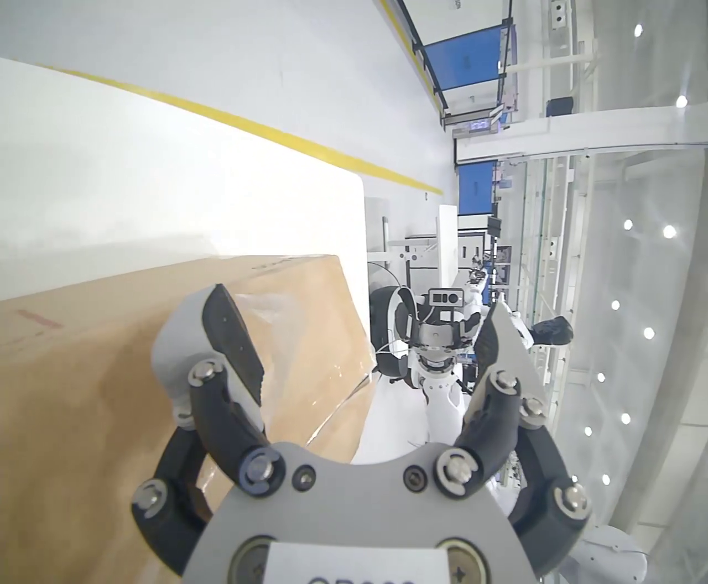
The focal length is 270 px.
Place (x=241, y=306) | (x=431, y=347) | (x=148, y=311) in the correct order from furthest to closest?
(x=431, y=347) > (x=241, y=306) > (x=148, y=311)

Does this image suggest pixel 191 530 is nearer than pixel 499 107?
Yes

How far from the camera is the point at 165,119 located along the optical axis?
25.2 cm

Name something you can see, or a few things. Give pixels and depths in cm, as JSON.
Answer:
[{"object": "box", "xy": [109, 359], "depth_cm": 9.7}]

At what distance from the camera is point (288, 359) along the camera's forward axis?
182mm

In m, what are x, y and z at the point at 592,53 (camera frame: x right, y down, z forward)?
(3.949, -4.067, 3.917)

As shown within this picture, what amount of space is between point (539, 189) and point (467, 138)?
6.622 ft

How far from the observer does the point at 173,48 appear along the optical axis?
2.626 feet

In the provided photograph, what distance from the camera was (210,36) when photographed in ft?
2.992

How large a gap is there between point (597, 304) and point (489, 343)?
753.9cm

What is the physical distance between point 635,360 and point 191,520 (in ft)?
24.414

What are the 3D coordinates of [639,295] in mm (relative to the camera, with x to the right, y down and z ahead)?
(5413, 60, 4758)

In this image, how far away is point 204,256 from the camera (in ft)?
0.984

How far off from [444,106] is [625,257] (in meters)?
4.674

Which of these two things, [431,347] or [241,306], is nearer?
[241,306]

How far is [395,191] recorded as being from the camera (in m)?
2.795

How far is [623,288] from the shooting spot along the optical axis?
16.690 ft

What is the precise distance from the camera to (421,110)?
3.548 metres
